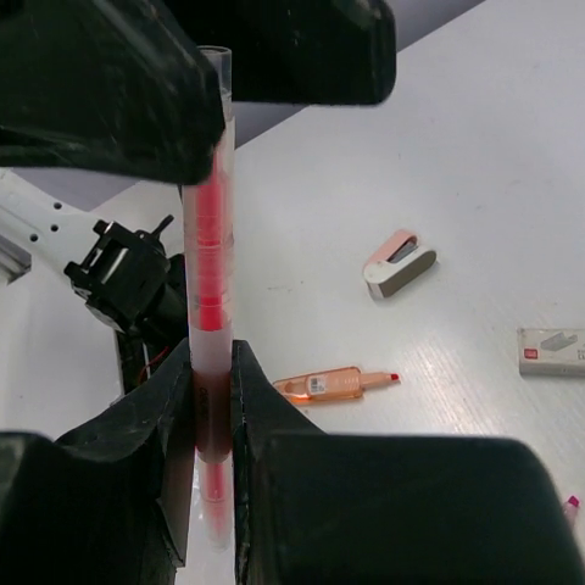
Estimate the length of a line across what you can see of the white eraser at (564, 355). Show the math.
Physical size ≈ 3.2 cm
Edges: (564, 329), (564, 374)
Size in the image = 374 - 329 = 45 px
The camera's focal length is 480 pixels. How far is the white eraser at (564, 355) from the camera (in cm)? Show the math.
Distance = focal length · physical size / size in the image = 480 · 3.2 / 45 = 34.1 cm
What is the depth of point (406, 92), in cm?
57.9
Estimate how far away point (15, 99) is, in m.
0.080
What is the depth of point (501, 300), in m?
0.391
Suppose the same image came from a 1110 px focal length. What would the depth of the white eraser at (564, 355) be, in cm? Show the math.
Distance = focal length · physical size / size in the image = 1110 · 3.2 / 45 = 78.9 cm
